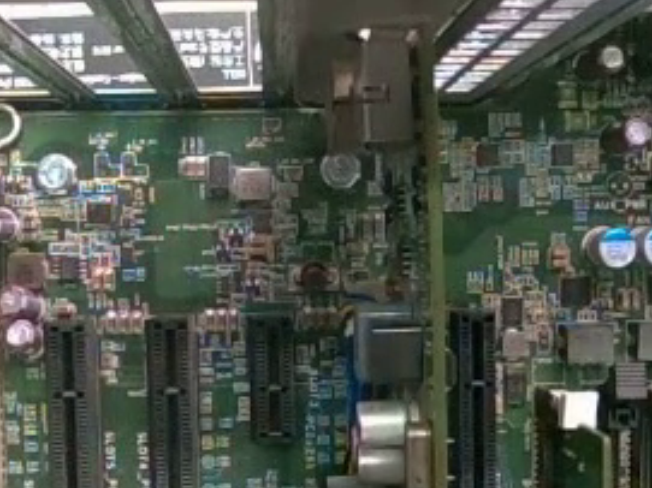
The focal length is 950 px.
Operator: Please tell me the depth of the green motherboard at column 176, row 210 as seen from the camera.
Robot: The camera is 19.6 cm from the green motherboard at column 176, row 210.
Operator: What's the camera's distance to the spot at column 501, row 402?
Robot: Maybe 19.9 cm.
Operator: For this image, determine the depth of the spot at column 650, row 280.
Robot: Roughly 20.1 cm from the viewpoint.
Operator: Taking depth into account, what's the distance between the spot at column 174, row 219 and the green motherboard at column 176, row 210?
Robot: About 0.2 cm, straight-line.
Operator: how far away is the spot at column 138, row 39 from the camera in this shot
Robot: Looks like 13.8 cm.
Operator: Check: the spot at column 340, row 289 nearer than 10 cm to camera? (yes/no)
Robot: no
